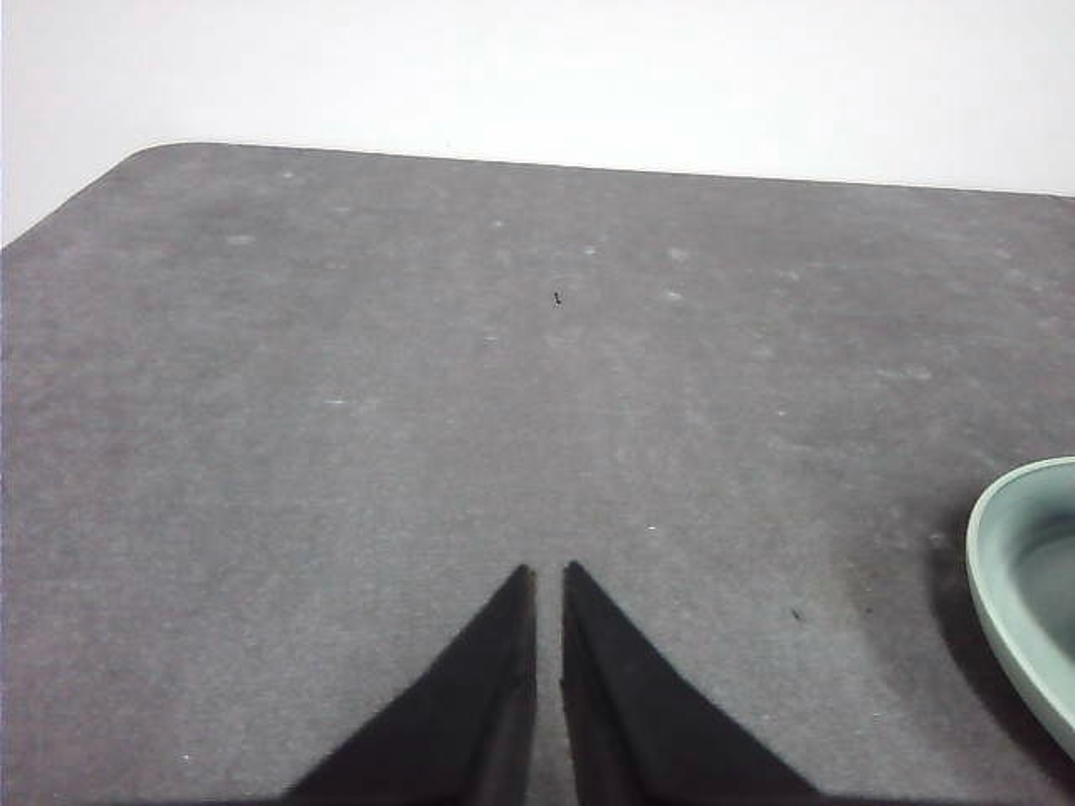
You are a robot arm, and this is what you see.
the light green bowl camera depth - 30.6 centimetres
